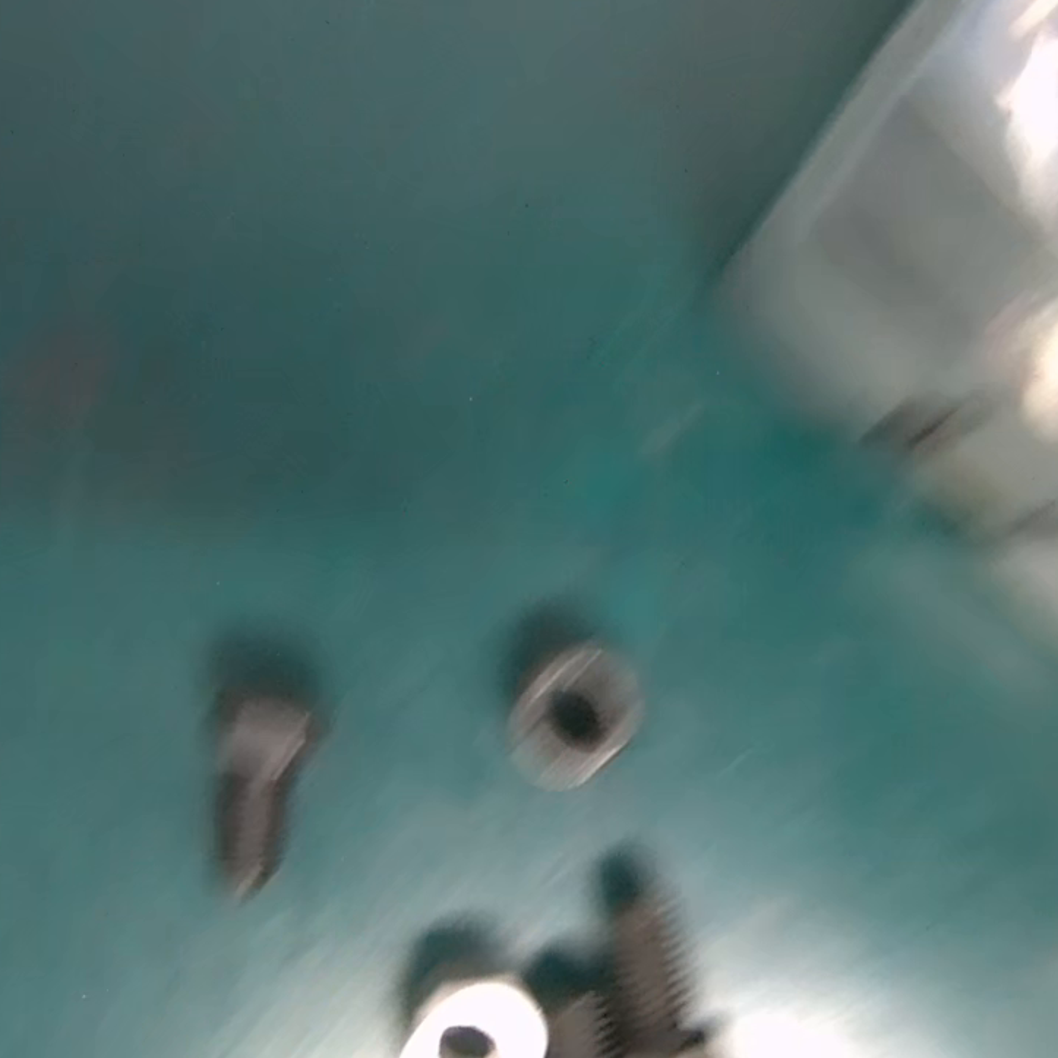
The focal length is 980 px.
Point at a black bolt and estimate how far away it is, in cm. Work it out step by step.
Location: (264, 732)
Edges: (266, 694), (266, 883)
Apparent size = 883 - 694 = 189 px
True size: about 3.3 cm
Distance = focal length * true size / apparent size = 980 * 3.3 / 189 = 17.1 cm
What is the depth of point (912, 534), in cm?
20.3
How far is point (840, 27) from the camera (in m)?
0.190
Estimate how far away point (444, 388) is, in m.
0.180
